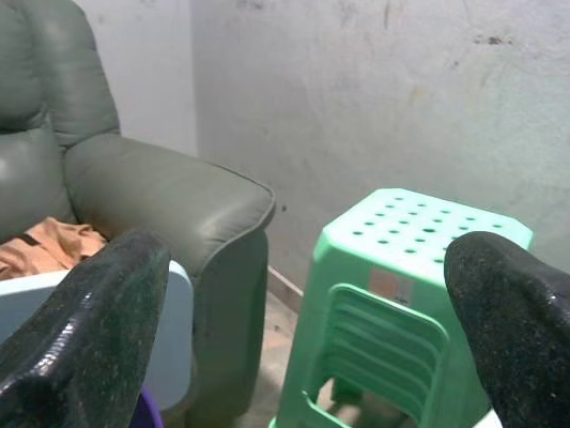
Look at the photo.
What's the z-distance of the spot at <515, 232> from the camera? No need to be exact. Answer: 67 cm
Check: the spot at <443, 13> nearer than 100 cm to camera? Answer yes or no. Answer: Yes
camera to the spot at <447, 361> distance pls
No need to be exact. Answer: 57 cm
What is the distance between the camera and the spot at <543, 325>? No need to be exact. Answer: 7 cm
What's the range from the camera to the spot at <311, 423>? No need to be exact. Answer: 74 cm
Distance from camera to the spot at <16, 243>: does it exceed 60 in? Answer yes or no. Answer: No
